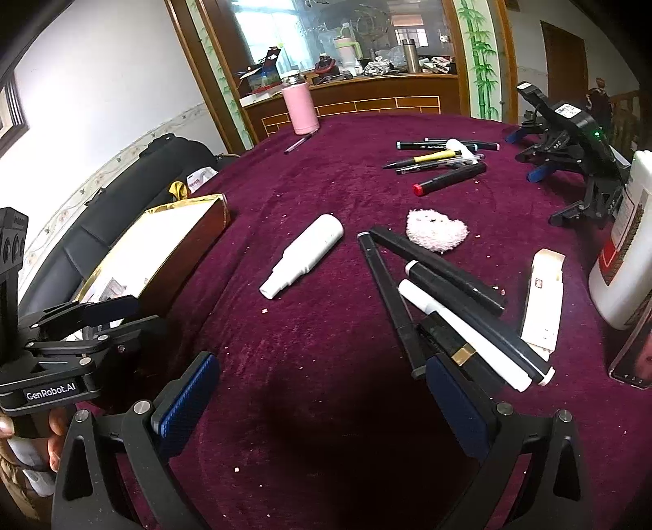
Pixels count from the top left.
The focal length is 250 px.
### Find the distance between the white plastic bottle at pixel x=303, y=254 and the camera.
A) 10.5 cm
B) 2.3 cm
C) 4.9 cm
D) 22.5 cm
D

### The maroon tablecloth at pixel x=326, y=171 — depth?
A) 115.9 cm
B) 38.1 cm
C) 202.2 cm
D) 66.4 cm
B

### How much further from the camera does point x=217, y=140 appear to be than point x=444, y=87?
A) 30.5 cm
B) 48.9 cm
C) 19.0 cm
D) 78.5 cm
D

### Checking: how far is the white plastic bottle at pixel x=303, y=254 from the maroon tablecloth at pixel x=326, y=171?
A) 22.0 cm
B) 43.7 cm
A

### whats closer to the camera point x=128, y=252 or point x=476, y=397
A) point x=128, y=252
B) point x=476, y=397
B

